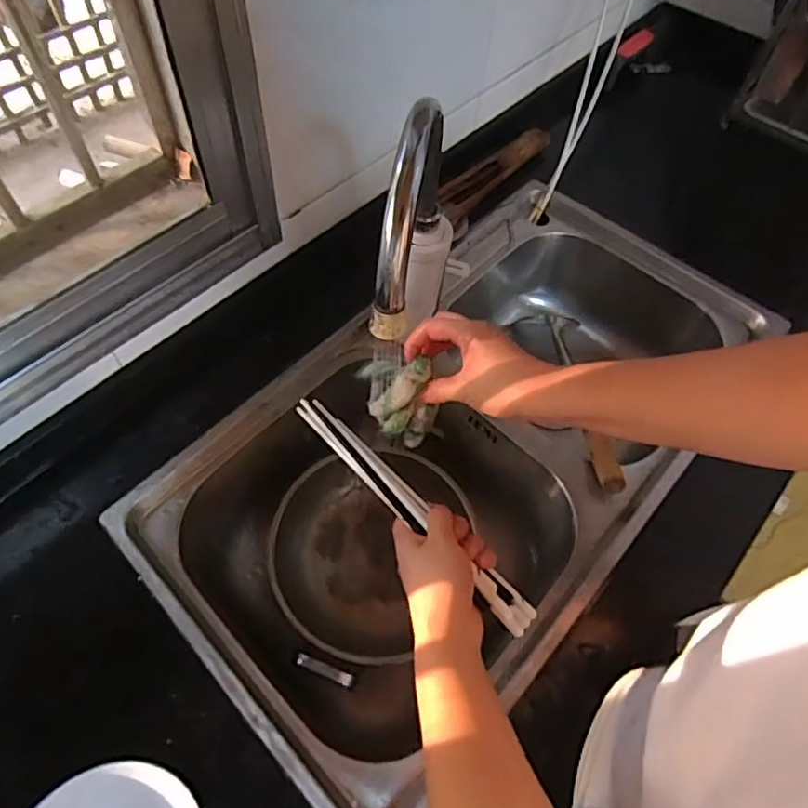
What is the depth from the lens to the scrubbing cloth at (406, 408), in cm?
51.3
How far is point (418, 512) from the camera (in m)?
0.512
